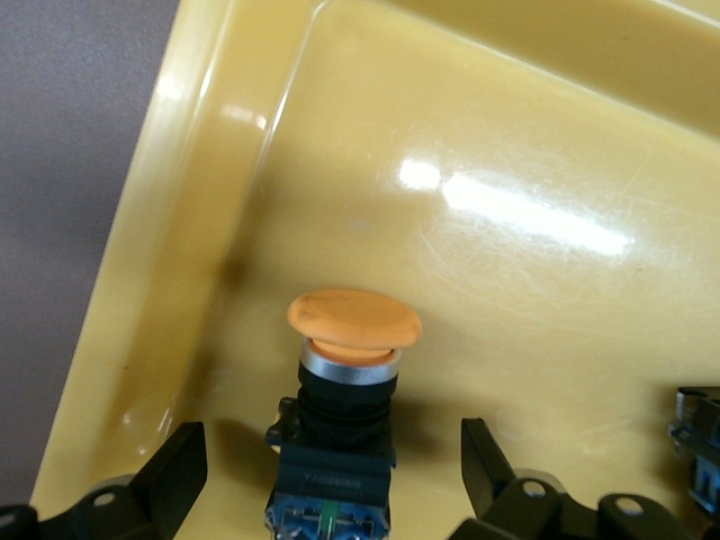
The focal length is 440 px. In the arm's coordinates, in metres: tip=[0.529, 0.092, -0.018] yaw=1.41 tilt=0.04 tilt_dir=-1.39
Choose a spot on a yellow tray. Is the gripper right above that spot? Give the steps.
Yellow tray: at (493, 163)
Going straight down, the gripper lands at: (333, 430)
Offset right in the image ≈ 0.054 m
Offset up in the image ≈ 0.096 m
Image right, in the arm's axes = (cos(yaw), sin(yaw)) = (cos(1.41), sin(1.41)) = (0.160, 0.987)
Image up, in the arm's axes = (-sin(yaw), cos(yaw)) = (-0.987, 0.160)
Move = offset right × image right + offset up × image up = 0.054 × (0.160, 0.987) + 0.096 × (-0.987, 0.160) = (-0.086, 0.069) m
New position = tip + move = (0.529, 0.092) + (-0.086, 0.069) = (0.443, 0.161) m
Distance to move = √((-0.086)² + 0.069²) = 0.110 m
Lined up (within 0.02 m)? 0.110 ≥ 0.02, so no
